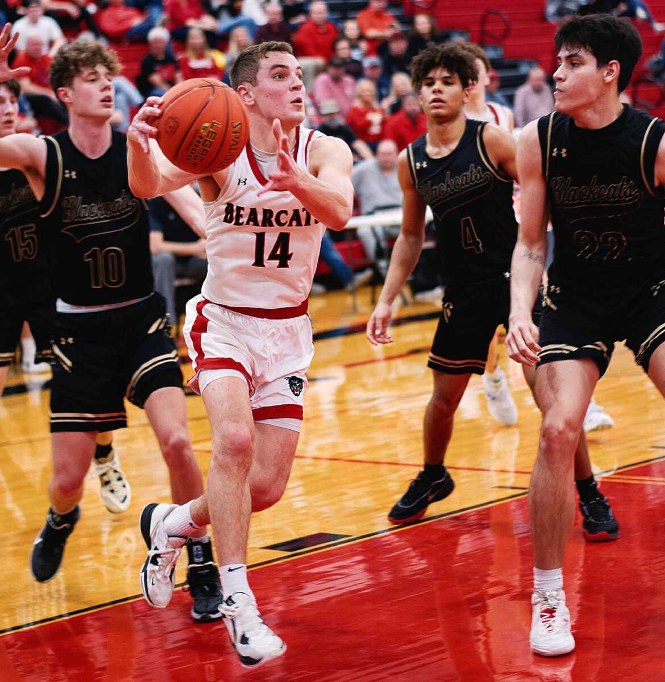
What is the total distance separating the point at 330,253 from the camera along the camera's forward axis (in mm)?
13164

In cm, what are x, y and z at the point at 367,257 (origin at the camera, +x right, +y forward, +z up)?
(40, 1375, 96)

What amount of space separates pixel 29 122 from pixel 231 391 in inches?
347

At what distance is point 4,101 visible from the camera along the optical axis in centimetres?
566

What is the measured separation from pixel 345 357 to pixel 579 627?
6.29 meters

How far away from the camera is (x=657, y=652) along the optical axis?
3.76 meters

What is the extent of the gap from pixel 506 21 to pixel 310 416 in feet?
40.1

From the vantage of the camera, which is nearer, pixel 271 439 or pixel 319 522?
pixel 271 439

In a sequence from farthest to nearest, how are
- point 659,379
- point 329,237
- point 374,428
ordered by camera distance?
1. point 329,237
2. point 374,428
3. point 659,379

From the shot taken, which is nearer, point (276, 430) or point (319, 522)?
point (276, 430)

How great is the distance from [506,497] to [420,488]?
506 millimetres

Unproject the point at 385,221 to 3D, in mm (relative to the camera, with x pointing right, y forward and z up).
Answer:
(550, 12297, 1232)

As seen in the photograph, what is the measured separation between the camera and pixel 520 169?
14.0 ft

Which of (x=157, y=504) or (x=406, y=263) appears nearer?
(x=157, y=504)

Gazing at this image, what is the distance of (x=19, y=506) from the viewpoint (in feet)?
20.8

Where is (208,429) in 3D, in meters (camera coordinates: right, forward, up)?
(-0.82, 7.88, -0.58)

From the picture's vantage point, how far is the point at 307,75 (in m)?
15.8

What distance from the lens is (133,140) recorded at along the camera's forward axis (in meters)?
4.01

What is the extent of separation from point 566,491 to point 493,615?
1.96ft

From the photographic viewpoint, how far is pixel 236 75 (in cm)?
443

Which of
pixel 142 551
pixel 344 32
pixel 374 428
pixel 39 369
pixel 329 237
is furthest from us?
pixel 344 32

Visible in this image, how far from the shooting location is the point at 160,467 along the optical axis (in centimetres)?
697

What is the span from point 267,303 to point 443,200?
151 cm
